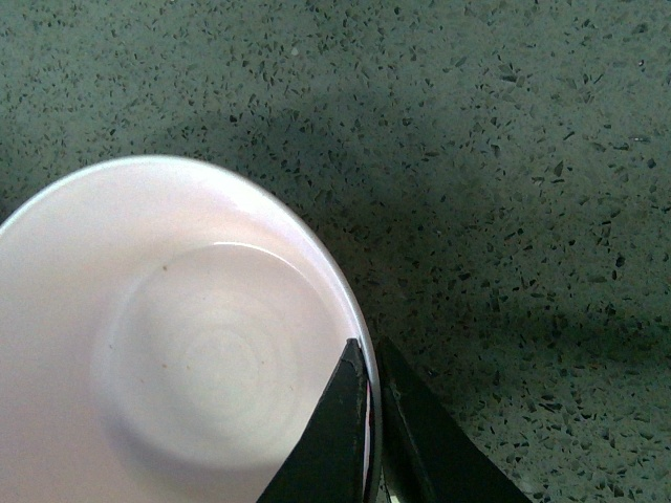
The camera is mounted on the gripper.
- distance from camera to the surface at [372, 140]: 133 mm.
- viewer distance to the surface at [434, 477]: 61 mm.
- the surface at [366, 290] distance to camera: 128 mm.
